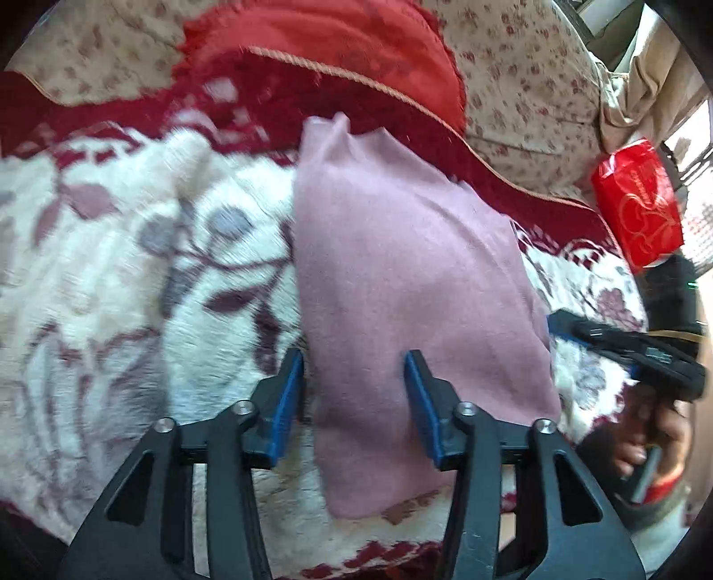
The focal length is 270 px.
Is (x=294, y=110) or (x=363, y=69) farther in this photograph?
(x=363, y=69)

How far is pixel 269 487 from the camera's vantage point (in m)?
0.102

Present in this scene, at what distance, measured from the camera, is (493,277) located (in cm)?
16.4

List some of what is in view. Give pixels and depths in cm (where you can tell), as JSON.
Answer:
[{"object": "red cushion", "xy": [338, 45]}, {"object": "mauve garment", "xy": [401, 276], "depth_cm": 13.2}, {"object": "red packet", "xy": [637, 209]}, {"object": "cream floral blanket", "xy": [133, 267], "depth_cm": 9.7}]

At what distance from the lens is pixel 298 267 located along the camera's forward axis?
125 millimetres

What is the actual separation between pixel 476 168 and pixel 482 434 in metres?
0.383

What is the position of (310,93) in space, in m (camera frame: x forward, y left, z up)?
(0.199, 0.039, 0.179)

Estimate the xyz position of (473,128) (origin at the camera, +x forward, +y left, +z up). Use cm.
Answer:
(39.9, -21.9, 29.6)

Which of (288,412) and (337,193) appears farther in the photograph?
(337,193)

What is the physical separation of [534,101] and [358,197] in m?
0.633

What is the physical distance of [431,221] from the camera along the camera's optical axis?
170mm

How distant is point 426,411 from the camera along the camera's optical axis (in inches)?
3.27

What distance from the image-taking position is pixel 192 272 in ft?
0.416

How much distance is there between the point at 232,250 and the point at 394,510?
182 mm

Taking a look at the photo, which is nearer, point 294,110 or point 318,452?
point 318,452

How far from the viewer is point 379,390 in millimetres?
108

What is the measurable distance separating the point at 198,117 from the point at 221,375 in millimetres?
167

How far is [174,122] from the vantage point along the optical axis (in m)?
0.131
